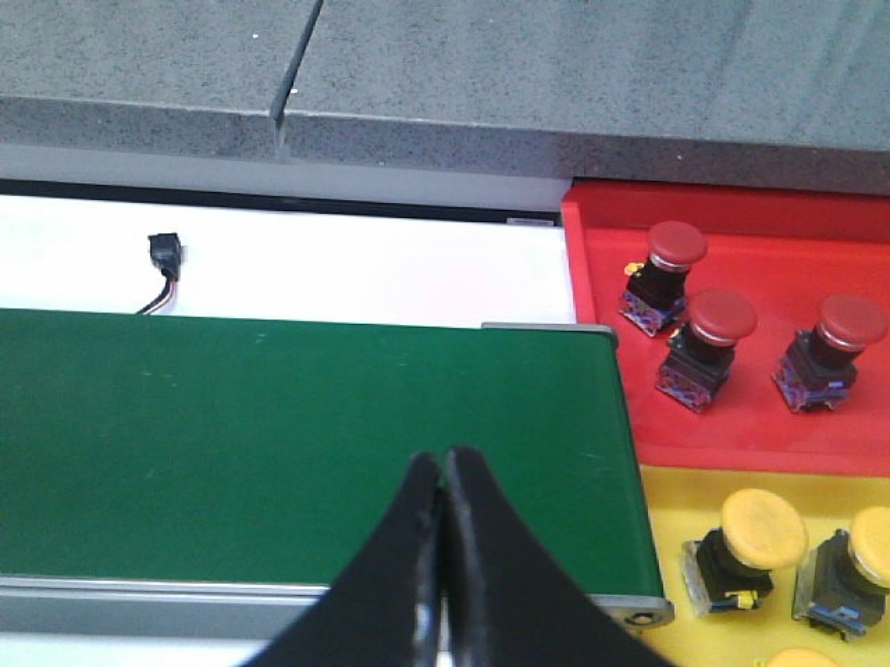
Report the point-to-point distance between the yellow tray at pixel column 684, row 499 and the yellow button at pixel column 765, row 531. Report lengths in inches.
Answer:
around 3 inches
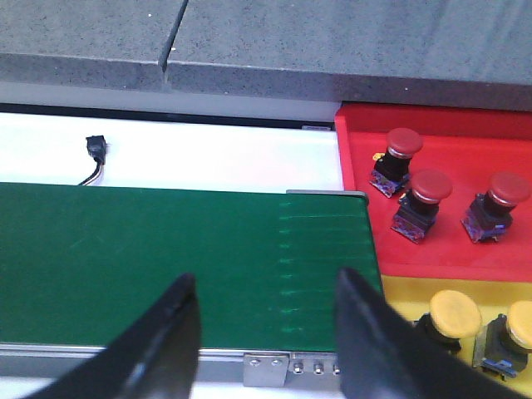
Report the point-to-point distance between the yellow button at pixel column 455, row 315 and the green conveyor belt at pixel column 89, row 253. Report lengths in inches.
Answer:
around 11 inches
